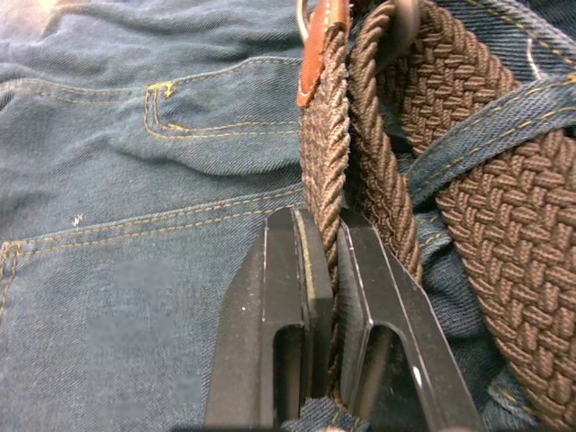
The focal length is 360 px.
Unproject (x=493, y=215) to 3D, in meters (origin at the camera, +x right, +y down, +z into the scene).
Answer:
(0.054, 0.000, 0.090)

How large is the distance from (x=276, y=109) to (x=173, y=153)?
5.6 cm

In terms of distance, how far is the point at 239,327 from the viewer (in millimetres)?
59

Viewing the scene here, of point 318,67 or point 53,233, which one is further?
point 53,233

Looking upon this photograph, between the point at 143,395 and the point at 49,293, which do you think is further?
the point at 49,293

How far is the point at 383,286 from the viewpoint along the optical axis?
63mm

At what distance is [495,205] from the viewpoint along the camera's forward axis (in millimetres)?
90

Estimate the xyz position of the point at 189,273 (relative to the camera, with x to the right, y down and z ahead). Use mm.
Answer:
(-41, 25, 152)

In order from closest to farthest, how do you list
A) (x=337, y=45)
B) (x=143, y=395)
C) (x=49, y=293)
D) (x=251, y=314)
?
(x=251, y=314) < (x=337, y=45) < (x=143, y=395) < (x=49, y=293)

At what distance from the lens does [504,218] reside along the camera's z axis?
0.088 m

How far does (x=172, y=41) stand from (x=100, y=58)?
4.7cm

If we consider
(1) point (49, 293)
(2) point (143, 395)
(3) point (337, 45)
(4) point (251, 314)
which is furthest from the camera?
(1) point (49, 293)

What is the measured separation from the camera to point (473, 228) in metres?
0.093

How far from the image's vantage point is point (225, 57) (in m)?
0.194

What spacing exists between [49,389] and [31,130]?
0.477 ft

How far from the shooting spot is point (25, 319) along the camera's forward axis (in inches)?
6.41

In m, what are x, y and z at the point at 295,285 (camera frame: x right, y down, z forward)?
(0.002, 0.013, 0.063)

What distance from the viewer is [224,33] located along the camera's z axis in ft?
0.651

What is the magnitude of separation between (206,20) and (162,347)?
0.181 m

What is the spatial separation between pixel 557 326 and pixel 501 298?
0.040 feet

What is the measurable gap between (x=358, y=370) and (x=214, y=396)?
2.6cm

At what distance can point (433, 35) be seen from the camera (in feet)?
0.322

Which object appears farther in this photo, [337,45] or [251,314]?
[337,45]
